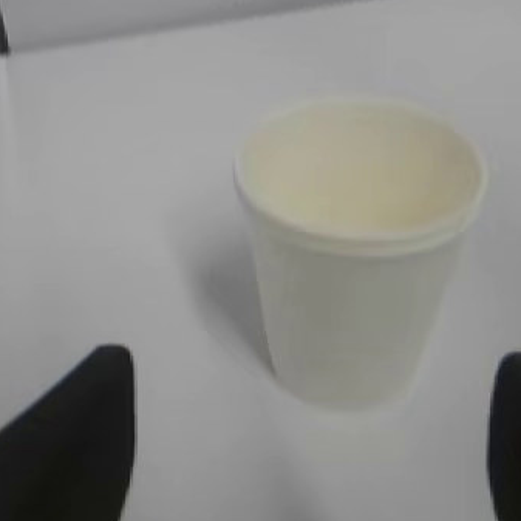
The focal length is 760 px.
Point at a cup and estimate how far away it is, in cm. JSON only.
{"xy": [359, 248], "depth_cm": 18.7}
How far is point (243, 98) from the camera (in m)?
0.406
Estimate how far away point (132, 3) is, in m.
0.485
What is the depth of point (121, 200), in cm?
32.8
